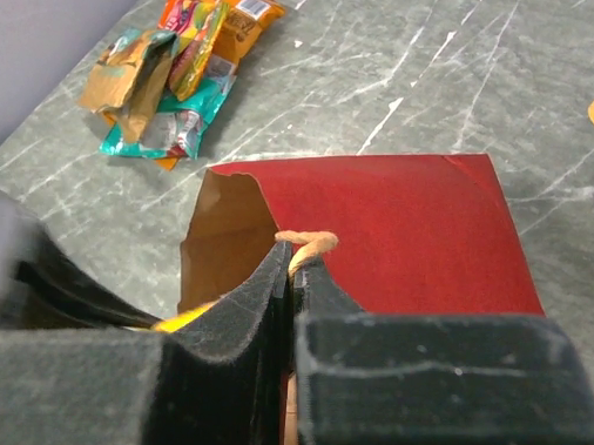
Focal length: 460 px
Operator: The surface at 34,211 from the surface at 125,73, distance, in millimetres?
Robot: 254 millimetres
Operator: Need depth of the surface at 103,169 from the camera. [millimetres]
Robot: 663 millimetres
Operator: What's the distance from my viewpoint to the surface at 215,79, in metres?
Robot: 0.608 metres
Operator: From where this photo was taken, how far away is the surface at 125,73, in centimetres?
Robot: 57.8 centimetres
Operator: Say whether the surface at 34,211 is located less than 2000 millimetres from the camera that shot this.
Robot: yes
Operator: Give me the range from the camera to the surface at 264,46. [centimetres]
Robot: 65.3 centimetres
